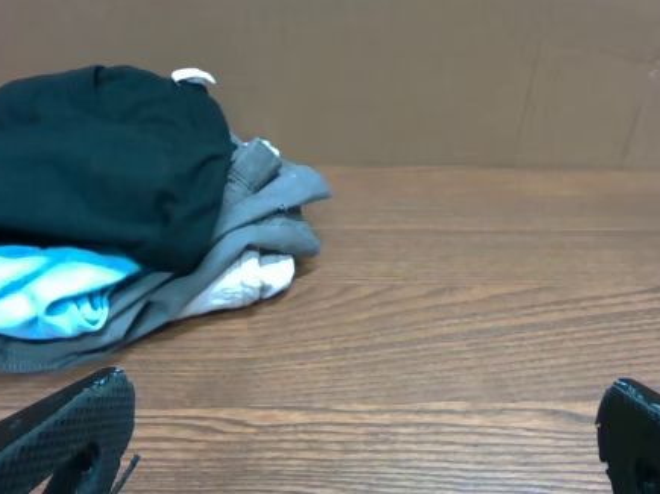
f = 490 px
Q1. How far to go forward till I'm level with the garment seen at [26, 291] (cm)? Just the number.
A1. 16.6

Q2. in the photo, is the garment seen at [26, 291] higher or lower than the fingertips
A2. higher

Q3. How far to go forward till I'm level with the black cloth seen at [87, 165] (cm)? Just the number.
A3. 22.2

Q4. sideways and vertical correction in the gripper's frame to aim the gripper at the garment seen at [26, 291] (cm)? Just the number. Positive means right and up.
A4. -19.9, -8.9

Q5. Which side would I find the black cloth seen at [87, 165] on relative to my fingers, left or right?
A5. left

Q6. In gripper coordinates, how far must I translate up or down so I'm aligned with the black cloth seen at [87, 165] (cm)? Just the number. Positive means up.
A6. -3.1

